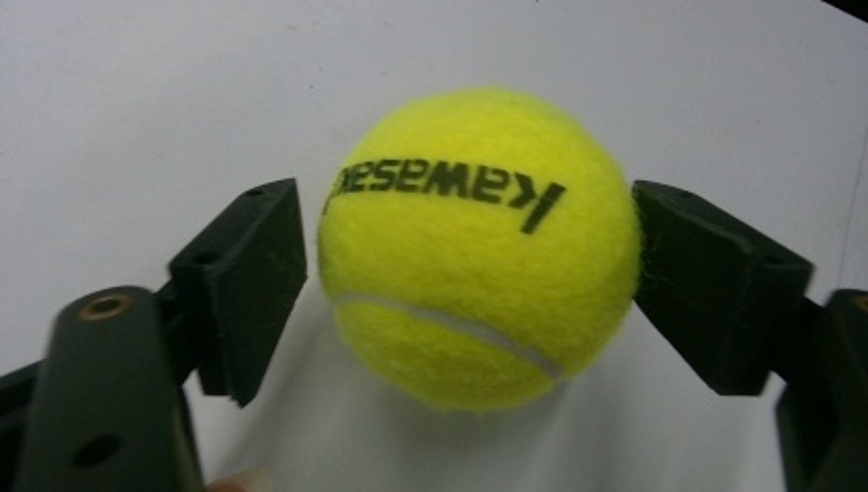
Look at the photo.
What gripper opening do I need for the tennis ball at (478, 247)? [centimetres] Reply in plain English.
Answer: I'd say 5.2 cm.
